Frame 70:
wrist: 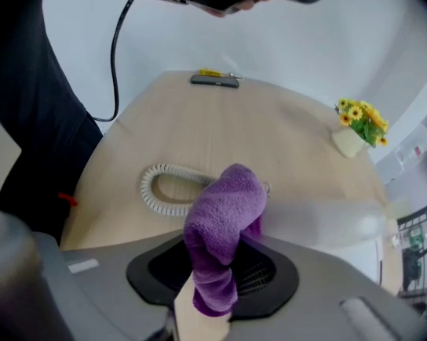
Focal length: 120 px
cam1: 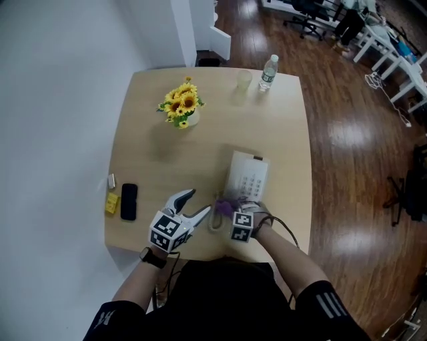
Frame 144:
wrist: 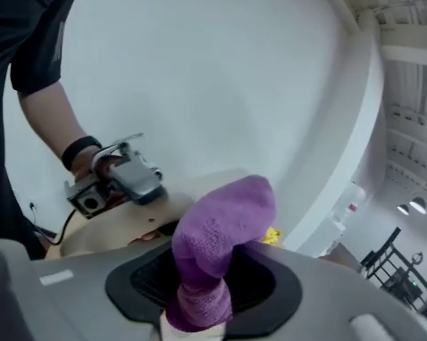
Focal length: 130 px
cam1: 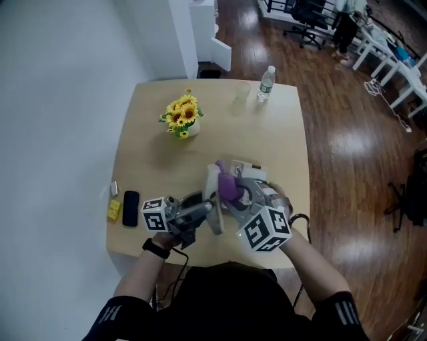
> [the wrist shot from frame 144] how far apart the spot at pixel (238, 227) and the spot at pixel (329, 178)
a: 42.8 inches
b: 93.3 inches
a
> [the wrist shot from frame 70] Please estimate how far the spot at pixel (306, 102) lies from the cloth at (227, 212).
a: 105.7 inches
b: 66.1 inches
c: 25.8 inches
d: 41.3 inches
c
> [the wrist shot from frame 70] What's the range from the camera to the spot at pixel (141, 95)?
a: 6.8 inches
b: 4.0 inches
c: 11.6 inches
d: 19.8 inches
c
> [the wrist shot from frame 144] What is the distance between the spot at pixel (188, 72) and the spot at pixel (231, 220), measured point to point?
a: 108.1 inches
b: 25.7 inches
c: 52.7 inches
b
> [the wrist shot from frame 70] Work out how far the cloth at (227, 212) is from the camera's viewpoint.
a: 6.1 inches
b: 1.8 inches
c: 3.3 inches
c
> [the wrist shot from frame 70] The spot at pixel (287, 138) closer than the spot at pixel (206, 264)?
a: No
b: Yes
a
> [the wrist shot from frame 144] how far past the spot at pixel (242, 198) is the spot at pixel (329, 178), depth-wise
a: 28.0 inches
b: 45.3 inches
a
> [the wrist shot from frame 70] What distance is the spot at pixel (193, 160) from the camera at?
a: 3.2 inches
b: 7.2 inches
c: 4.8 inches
b
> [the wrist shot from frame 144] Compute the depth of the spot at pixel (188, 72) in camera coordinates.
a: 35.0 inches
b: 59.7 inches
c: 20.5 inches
c
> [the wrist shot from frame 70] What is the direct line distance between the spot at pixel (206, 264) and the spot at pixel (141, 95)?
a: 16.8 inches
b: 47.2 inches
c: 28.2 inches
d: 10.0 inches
a
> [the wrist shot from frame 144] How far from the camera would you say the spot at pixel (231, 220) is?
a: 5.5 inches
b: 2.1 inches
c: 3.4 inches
c
